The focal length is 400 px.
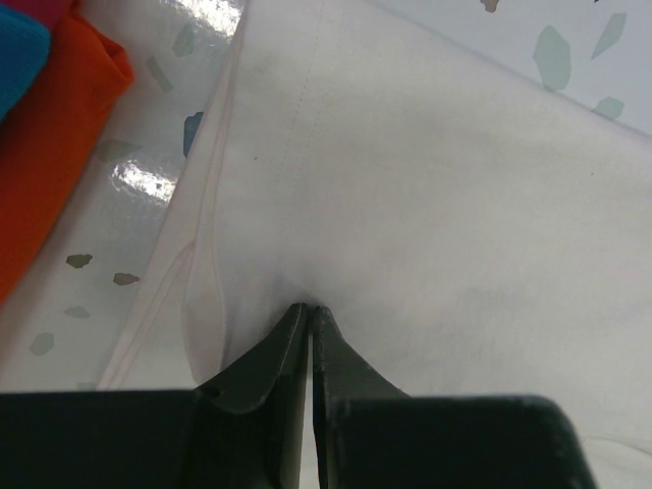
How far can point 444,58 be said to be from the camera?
12.8 cm

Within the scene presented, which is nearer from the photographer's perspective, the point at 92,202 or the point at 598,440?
the point at 92,202

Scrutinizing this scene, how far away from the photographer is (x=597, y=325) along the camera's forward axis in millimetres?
165

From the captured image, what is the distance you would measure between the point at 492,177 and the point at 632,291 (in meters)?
0.080

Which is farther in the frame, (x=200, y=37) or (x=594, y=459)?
(x=594, y=459)

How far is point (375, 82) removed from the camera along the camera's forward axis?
128mm

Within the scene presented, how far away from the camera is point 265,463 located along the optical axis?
0.177ft

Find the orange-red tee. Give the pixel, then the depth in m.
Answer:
[51, 153], 0.108 m

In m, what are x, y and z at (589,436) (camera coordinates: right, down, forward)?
(0.117, 0.086, 0.179)

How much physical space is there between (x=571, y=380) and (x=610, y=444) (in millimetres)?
45

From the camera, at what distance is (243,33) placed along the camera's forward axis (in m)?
0.120

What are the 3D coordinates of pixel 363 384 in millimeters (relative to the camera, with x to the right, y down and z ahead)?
(6, 27, 78)

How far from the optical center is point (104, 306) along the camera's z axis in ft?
0.475

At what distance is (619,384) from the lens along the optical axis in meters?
0.175

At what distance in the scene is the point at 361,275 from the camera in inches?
5.96

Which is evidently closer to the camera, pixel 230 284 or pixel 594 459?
pixel 230 284

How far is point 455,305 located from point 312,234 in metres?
0.064

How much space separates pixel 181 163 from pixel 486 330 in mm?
132
